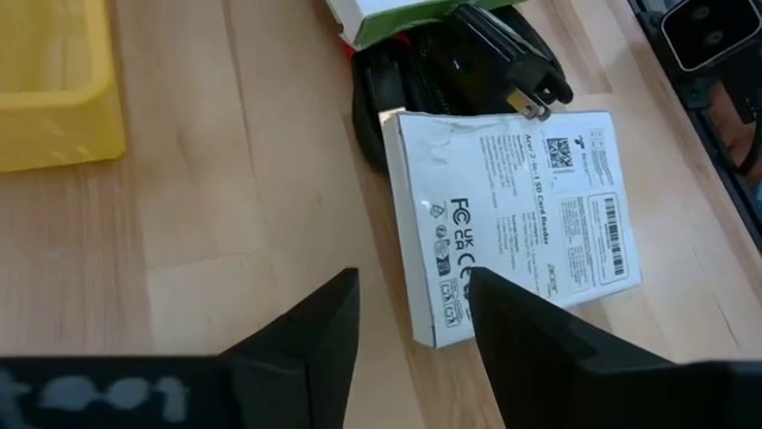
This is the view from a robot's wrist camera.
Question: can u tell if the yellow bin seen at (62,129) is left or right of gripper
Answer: left

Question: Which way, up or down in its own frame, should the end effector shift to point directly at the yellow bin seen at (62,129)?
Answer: up

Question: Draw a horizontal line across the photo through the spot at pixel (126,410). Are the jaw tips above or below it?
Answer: above

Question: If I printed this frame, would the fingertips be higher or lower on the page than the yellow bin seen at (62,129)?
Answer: lower

